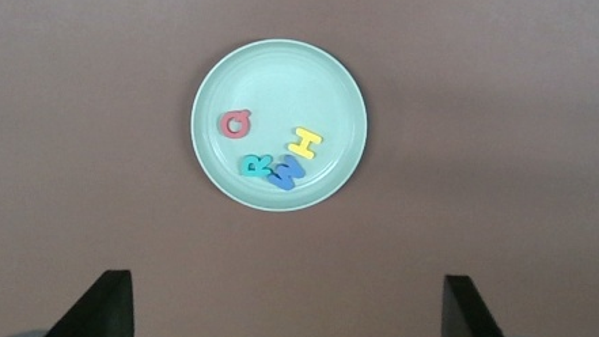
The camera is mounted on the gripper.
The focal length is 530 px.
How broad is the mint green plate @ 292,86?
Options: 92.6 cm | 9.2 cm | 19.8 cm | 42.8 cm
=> 19.8 cm
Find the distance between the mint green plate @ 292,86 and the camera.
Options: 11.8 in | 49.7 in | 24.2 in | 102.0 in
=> 24.2 in
